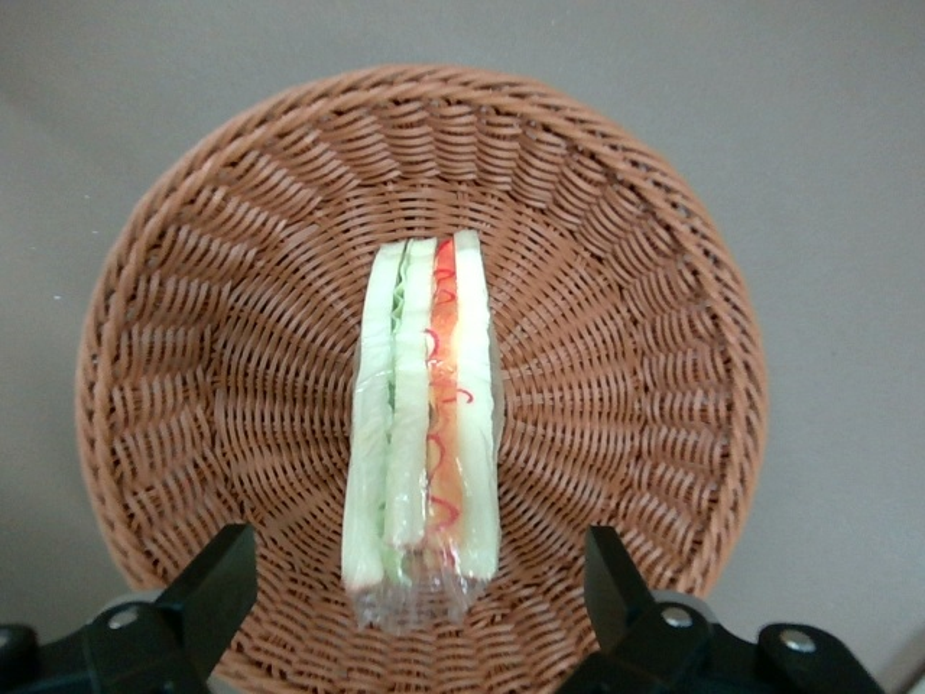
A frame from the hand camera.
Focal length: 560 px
What's the depth of the sandwich located at column 422, row 428 in this frame (millimetres)? Leave out the unit.
=> 183
From the wrist cam's point of view, where is the sandwich located at column 422, row 428 relative to the gripper's aim, horizontally and vertically (millimetres)?
=> left: 2 / up: 25
Specify the displacement of the fingertips to the basket located at column 190, row 363, resolved along the gripper's left-right, up-down and forward-back axes. Use millimetres.
=> left: 121 / up: 30 / forward: 113
